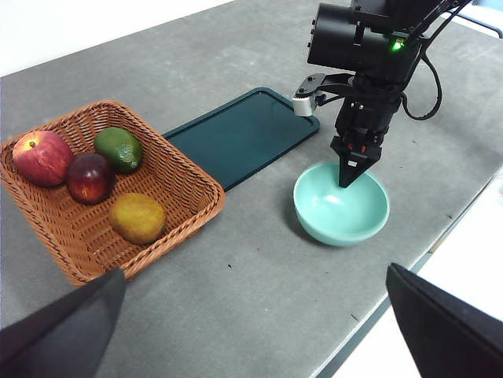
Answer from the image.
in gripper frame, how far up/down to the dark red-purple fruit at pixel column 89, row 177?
down by 7.5cm
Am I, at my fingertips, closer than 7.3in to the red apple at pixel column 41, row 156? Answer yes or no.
no
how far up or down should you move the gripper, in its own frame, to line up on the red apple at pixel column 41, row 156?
down by 5.1cm
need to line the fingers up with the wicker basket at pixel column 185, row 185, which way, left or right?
left
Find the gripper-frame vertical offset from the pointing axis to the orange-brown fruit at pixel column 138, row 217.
down by 11.0cm
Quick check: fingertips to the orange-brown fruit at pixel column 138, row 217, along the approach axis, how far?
about 28.2cm
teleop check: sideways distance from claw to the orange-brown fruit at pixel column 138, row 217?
left by 14.3cm
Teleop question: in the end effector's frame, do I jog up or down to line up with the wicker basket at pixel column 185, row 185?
down
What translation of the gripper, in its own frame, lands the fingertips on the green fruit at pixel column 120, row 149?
left by 19.1cm, down by 5.1cm, forward by 38.0cm
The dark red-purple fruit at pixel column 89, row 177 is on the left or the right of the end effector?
left
